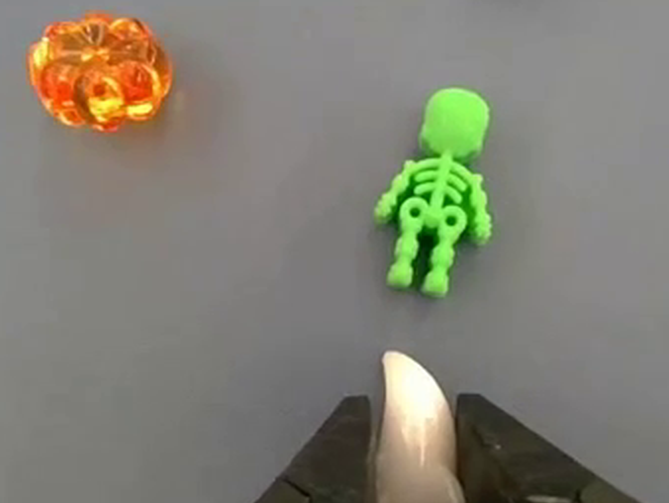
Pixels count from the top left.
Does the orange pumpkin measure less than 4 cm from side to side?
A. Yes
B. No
A
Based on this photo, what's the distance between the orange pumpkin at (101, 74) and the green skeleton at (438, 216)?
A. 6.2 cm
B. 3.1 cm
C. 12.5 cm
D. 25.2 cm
A
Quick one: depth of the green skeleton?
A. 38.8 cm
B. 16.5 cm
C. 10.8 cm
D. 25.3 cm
C
